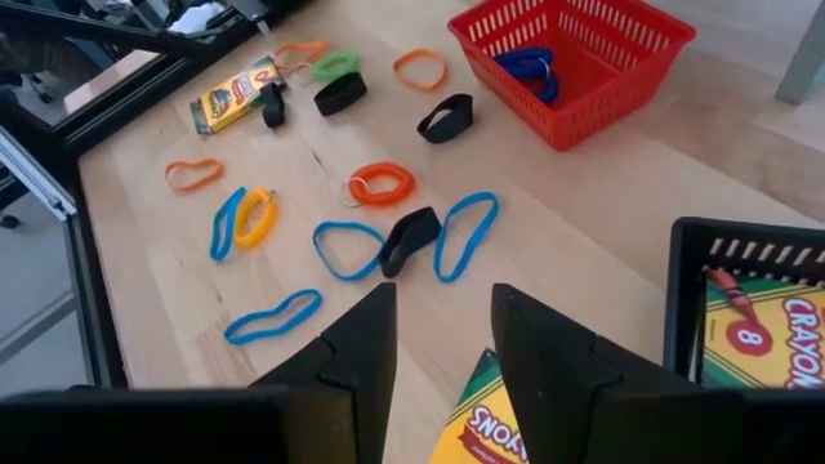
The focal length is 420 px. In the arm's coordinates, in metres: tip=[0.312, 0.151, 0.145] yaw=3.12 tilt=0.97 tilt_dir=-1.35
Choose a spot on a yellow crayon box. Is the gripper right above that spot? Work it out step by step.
Yellow crayon box: pixel (484, 419)
Spot straight below the gripper: (519, 407)
Gap right in the picture: about -0.019 m
Gap up in the picture: about -0.007 m
Picture right, in the arm's axes = (cos(yaw), sin(yaw)) = (cos(3.12), sin(3.12)) = (-1.000, 0.022)
Picture up, in the arm's axes = (-sin(yaw), cos(yaw)) = (-0.022, -1.000)
Move = gap right * picture right + gap up * picture up = -0.019 * (-1.000, 0.022) + (-0.007) * (-0.022, -1.000) = (0.019, 0.007) m
Target = tip + move = (0.312, 0.151) + (0.019, 0.007) = (0.331, 0.158) m
Distance to move = sqrt(0.019^2 + 0.007^2) = 0.02025 m
Lined up (within 0.02 m)? 0.02025 >= 0.02, so no
